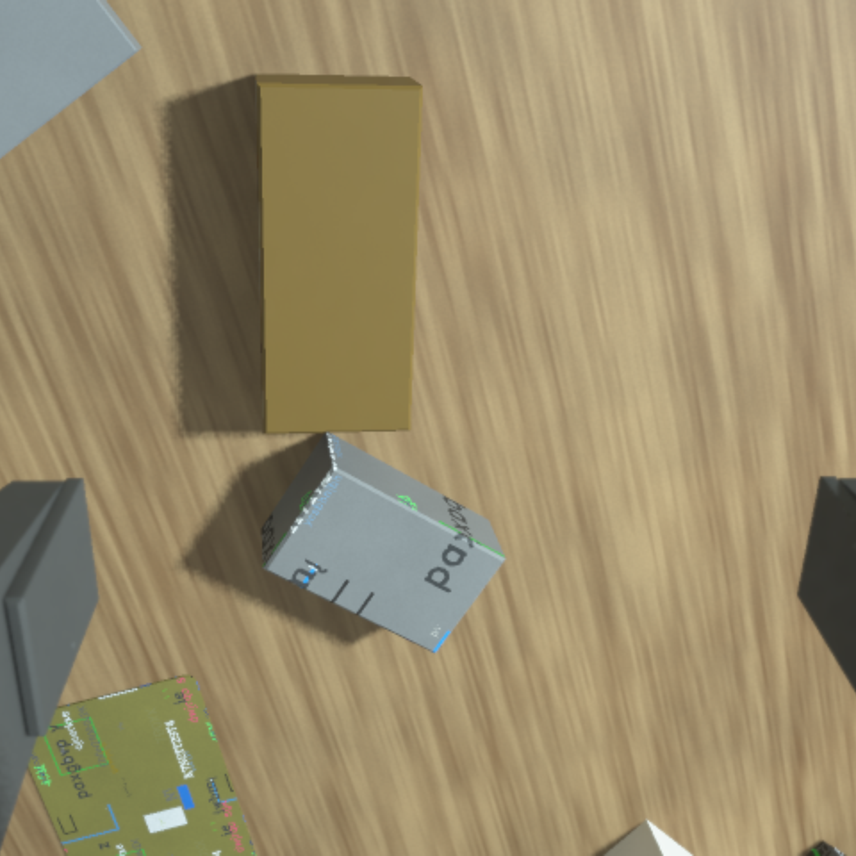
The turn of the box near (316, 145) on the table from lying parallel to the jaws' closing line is 89°.
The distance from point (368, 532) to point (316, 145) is 9.7cm.
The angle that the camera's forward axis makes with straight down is 25°.
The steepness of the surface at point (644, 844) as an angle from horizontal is 90°.
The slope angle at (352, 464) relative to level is 90°.
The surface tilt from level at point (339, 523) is 0°.
